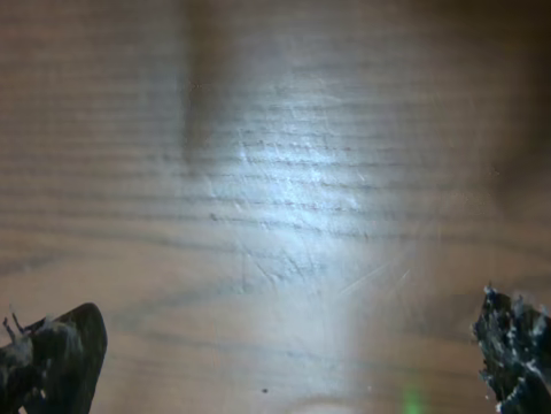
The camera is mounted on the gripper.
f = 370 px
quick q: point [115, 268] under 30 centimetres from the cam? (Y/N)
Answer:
Y.
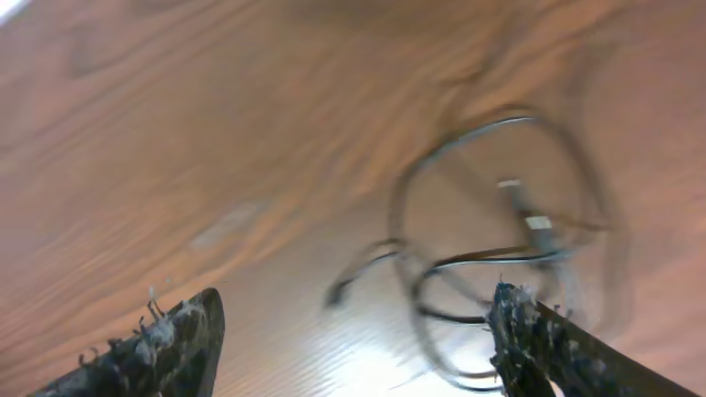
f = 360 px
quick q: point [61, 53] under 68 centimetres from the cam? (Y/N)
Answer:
Y.
